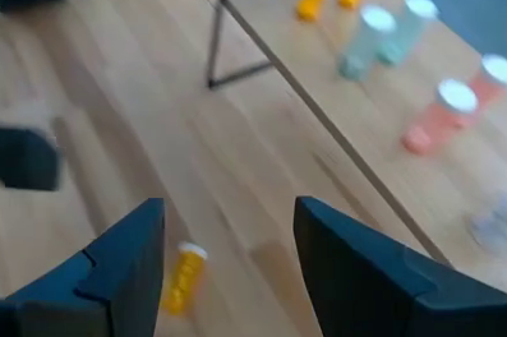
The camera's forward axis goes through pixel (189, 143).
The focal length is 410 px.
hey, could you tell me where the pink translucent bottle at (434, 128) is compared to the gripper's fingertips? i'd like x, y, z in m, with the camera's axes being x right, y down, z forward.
(0.171, -0.029, 0.205)

